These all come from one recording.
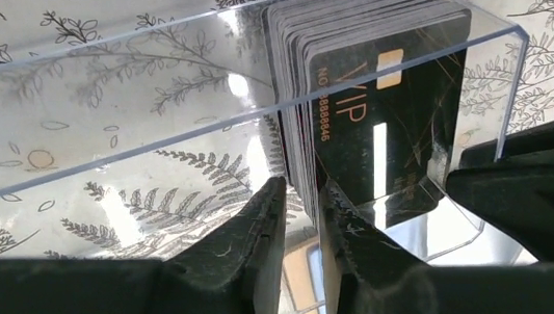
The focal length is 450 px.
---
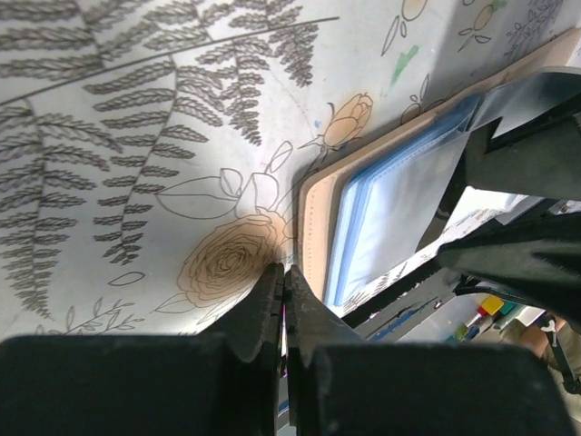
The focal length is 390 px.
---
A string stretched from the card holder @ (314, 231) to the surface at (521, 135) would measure 0.10 m.
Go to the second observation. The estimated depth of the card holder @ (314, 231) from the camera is 0.14 m.
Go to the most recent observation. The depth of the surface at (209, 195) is 0.10 m.
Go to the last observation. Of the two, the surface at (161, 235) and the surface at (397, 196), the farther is the surface at (397, 196).
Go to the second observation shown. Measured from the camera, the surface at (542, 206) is 0.41 m away.
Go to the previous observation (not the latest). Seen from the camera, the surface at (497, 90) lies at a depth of 0.22 m.
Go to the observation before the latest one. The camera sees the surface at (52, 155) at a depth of 0.16 m.
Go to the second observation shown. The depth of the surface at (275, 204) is 0.12 m.
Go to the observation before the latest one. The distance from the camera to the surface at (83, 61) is 0.15 m.
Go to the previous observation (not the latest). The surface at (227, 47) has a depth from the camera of 0.16 m.
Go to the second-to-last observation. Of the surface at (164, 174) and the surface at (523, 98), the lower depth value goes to the surface at (164, 174).
